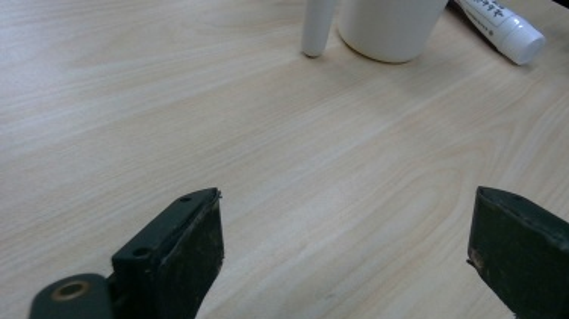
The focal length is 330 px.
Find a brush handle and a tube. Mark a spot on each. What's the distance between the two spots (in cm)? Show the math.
Brush handle: at (317, 26), depth ≈ 20.7 cm
Tube: at (503, 26), depth ≈ 27.9 cm
Gap across the image ≈ 16.3 cm
Depth gap = 27.9 - 20.7 = 7.2 cm
Straight-line distance = sqrt(gap across the image^2 + depth gap^2) = sqrt(16.3^2 + 7.2^2) = 17.8 cm
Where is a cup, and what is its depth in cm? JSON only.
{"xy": [389, 26], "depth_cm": 21.9}
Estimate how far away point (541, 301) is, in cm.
6.9
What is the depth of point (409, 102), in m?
0.223
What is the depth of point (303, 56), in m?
0.229
